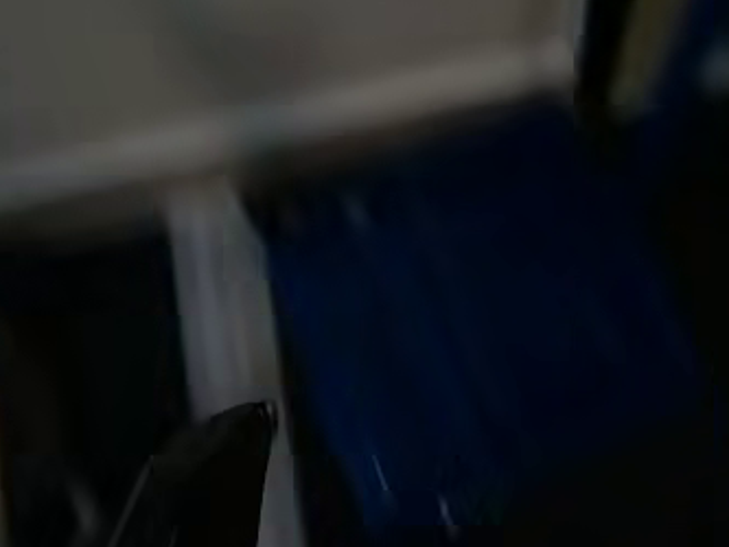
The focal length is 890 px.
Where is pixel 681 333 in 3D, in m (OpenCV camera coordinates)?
(0.216, 0.041, 0.590)

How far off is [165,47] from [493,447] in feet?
1.041

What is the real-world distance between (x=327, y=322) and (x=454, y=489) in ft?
0.468

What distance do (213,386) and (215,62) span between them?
0.232 meters

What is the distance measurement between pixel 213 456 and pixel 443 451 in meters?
0.502

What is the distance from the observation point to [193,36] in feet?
1.628

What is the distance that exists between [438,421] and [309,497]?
0.104 metres

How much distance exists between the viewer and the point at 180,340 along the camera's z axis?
2.114 feet

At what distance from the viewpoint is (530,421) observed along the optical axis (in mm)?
578

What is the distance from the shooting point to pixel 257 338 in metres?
0.639

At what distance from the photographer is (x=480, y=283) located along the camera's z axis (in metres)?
0.612

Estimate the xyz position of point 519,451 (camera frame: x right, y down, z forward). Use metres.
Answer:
(0.102, 0.116, 0.573)

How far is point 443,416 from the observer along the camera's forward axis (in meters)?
0.584

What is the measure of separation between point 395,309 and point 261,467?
1.667 ft

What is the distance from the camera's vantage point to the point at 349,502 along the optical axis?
0.594m

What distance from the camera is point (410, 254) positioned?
0.625 m

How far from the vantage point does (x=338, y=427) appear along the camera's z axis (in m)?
0.597

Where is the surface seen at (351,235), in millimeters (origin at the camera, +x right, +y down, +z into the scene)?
(-9, -27, 637)
